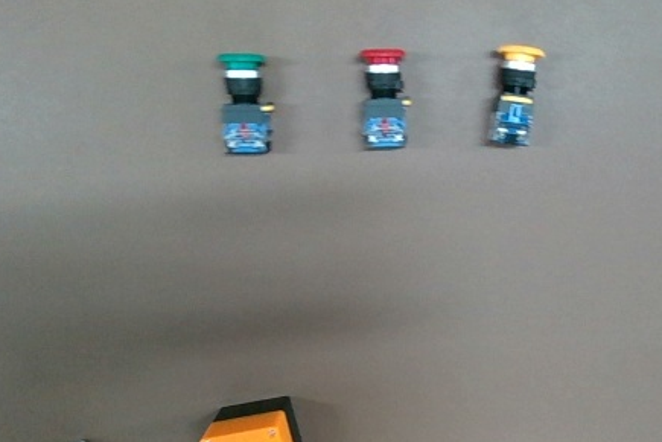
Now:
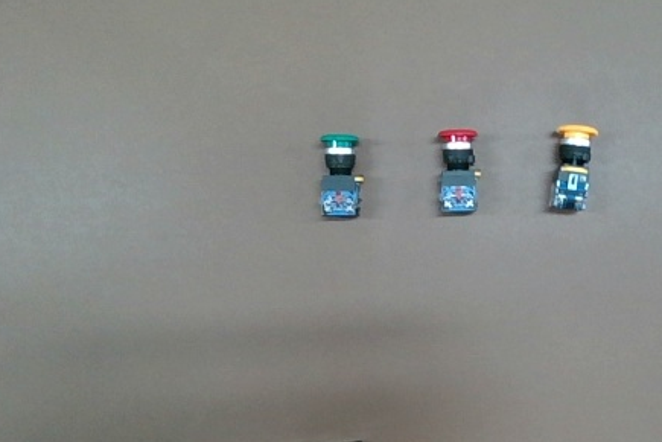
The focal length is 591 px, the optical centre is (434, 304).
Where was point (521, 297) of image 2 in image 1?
[457, 241]
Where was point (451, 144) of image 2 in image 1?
[374, 66]
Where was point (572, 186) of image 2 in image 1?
[515, 118]
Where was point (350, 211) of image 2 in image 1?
[259, 146]
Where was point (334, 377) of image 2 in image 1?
[253, 331]
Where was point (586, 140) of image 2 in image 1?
[531, 64]
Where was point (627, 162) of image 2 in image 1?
[576, 88]
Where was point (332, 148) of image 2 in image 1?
[233, 71]
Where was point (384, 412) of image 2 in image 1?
[311, 366]
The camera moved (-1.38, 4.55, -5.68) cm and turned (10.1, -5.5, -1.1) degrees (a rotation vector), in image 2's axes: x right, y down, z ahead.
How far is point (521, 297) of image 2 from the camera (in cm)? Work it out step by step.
Match in image 1: (457, 241)
Lens distortion: small
Corrected for the turn = (457, 241) rotated by (-10.1, 5.5, 1.1) degrees = (514, 346)
Shift in y = 346 − 297 = 49 px
Pixels from centre = 346 − 304 = 42 px
Depth = (focal length × move down − pixels from centre × move ahead) ÷ shift = (591 × 4.55 − 42 × (-5.68)) ÷ 49 = (2689.05 − (-238.56)) ÷ 49 = 2927.61 ÷ 49 = 59.7 cm
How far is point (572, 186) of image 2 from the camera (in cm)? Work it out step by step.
Match in image 1: (515, 118)
Lens distortion: small
Corrected for the turn = (515, 118) rotated by (-10.1, 5.5, 1.1) degrees = (572, 227)
Shift in y = 227 − 186 = 41 px
Pixels from centre = 227 − 304 = -77 px
Depth = (focal length × move down − pixels from centre × move ahead) ÷ shift = (591 × 4.55 − (-77) × (-5.68)) ÷ 41 = (2689.05 − 437.36) ÷ 41 = 2251.69 ÷ 41 = 54.9 cm
